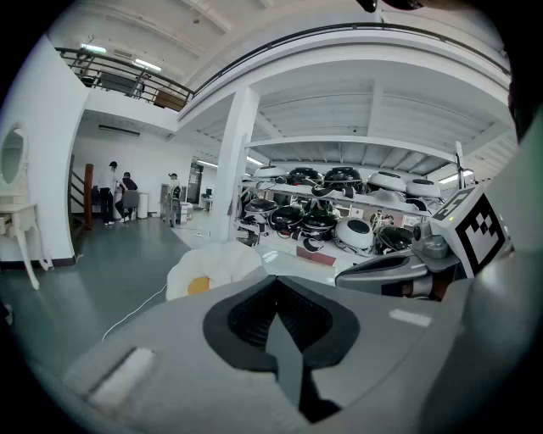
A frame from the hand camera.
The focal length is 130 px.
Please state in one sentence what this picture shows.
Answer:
The picture is a fisheye view of a large white indoor space with an upper level, where several people are in the background and many rounded black and white objects are stored on racks.
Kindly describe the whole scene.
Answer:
A wide-angle camera looks past a dark gripper and a grey surface into a spacious white-walled room with a grey floor and a railed upper level. Racks filled with rounded black, white and grey objects stand beyond the surface, and a cube bearing a black and white marker is on the right. A few people are gathered in the background on the left.
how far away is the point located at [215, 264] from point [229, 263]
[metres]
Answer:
0.14 meters
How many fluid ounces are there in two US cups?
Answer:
16 fluid ounces
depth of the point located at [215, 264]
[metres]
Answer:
1.12 meters
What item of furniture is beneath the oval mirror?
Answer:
A white table with slender legs
